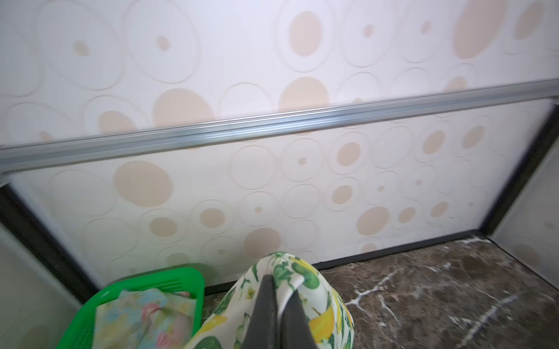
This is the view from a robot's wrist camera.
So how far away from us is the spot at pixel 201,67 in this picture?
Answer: The camera is 31.8 centimetres from the spot at pixel 201,67.
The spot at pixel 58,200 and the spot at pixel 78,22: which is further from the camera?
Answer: The spot at pixel 58,200 is farther.
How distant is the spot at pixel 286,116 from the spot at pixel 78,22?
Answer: approx 31.8 centimetres
